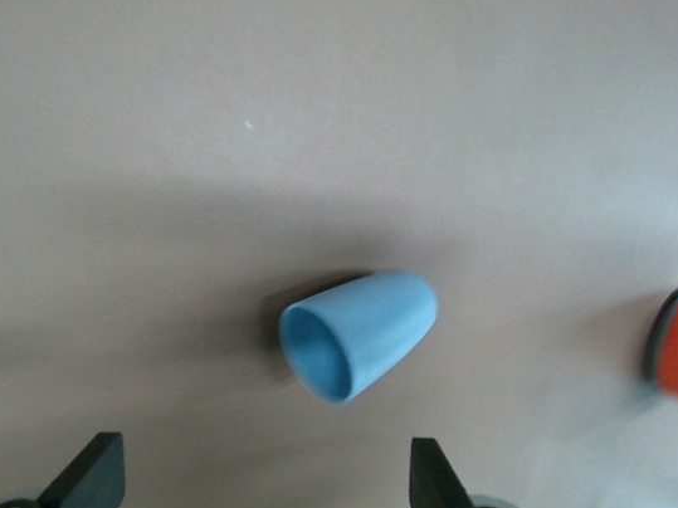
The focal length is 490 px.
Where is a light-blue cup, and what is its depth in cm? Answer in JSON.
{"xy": [342, 335], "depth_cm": 30.8}
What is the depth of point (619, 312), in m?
0.657
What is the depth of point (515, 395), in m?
0.562
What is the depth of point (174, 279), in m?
0.317
